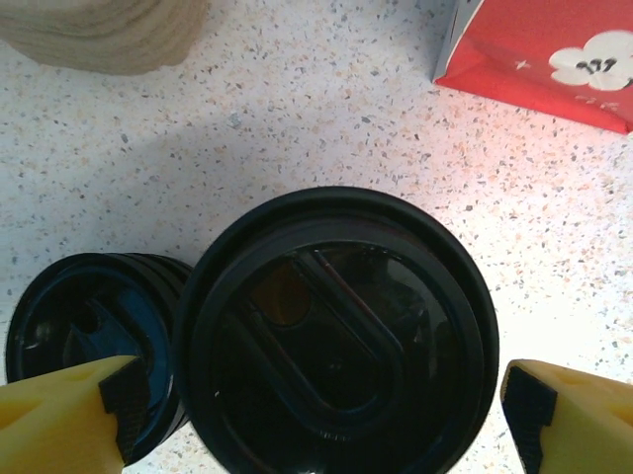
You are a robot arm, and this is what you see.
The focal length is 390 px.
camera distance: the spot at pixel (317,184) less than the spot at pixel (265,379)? no
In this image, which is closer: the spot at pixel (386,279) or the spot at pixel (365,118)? the spot at pixel (386,279)
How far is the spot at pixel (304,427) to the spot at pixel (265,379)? approx. 15 mm
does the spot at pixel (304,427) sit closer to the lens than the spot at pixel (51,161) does yes
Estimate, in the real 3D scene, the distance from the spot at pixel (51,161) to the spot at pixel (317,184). approx. 154 mm
